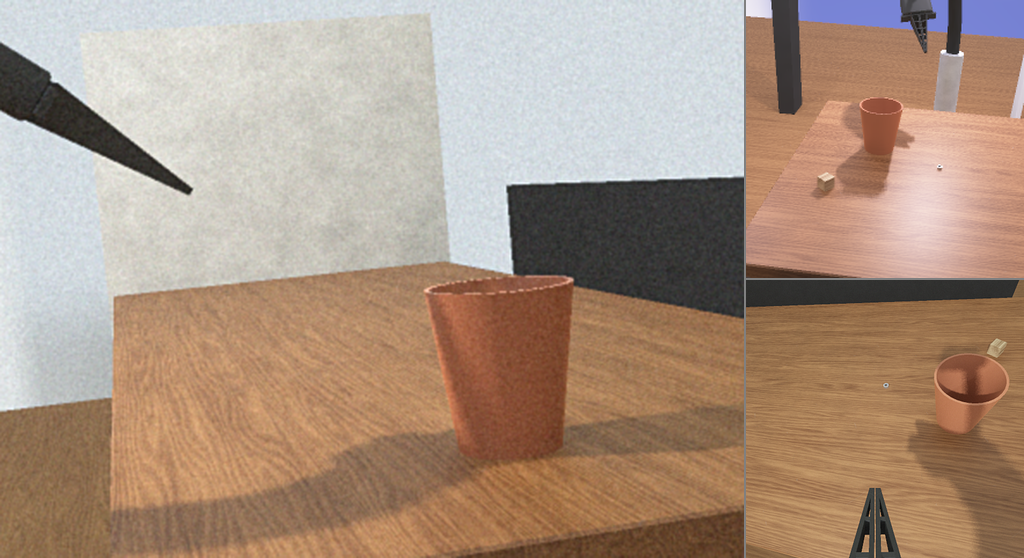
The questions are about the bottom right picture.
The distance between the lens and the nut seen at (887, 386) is 39.6 centimetres.
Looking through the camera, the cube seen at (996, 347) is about 39.8 centimetres away.
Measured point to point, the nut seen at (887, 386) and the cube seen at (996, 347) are 22.5 centimetres apart.
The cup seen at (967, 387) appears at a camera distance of 32.7 centimetres.
